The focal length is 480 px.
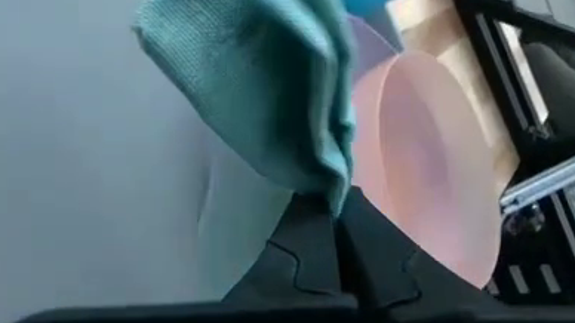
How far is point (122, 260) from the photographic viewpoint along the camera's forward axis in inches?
9.63

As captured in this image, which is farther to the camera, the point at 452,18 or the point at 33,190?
the point at 452,18

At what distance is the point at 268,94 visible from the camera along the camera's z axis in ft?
0.318

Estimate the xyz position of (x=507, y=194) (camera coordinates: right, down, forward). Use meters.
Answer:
(0.266, 0.040, 0.578)

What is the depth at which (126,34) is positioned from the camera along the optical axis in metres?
0.270

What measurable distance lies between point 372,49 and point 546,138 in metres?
0.359

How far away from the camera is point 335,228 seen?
88 millimetres

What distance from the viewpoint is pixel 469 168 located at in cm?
39.1

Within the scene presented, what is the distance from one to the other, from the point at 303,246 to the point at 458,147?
0.347 meters

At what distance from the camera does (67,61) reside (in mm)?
242

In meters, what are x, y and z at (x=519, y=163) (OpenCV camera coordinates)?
(0.310, 0.003, 0.636)

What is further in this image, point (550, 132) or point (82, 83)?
point (550, 132)

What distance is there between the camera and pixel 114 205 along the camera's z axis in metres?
0.247

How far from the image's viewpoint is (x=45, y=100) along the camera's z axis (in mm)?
231

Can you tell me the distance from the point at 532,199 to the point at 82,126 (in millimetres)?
518

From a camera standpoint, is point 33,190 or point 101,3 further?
point 101,3

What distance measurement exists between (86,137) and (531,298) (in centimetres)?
57.4
